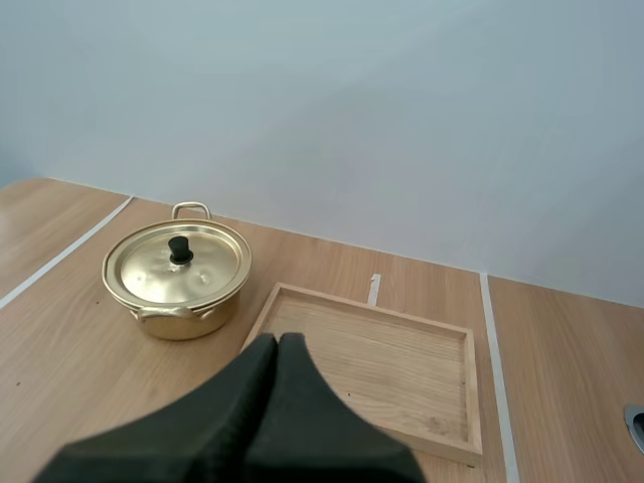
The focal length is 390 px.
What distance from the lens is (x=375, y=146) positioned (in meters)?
0.538

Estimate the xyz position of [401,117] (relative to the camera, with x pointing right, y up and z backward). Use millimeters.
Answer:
(101, 167, -507)

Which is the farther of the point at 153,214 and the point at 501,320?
the point at 153,214

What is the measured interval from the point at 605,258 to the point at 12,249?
856 millimetres

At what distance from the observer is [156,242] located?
1.621ft

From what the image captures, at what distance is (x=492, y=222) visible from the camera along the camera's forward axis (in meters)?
0.565

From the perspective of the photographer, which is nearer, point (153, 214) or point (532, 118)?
point (532, 118)

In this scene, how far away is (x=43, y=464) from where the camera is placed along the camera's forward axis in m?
0.343

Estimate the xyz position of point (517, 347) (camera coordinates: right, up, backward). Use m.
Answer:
(0.251, -0.133, -0.503)

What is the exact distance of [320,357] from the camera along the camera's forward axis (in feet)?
1.485

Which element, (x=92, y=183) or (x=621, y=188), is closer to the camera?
(x=621, y=188)

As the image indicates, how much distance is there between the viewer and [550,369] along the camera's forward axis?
480mm

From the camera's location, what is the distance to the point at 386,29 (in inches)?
17.74

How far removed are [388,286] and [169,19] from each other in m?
0.466

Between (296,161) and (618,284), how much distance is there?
51.4 centimetres

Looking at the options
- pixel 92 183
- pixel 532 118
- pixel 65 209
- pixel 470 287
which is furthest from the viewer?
pixel 92 183

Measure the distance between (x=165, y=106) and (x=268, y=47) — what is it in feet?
0.621

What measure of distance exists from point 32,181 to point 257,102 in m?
0.473

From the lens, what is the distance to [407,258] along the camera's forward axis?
0.633m

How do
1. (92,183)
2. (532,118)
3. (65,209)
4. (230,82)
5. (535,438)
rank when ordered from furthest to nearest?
(92,183)
(65,209)
(230,82)
(532,118)
(535,438)

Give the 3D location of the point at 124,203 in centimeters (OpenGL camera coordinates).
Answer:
(-34.8, 7.2, -67.4)

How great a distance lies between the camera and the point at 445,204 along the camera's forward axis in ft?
1.856

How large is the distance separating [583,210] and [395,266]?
0.267 m
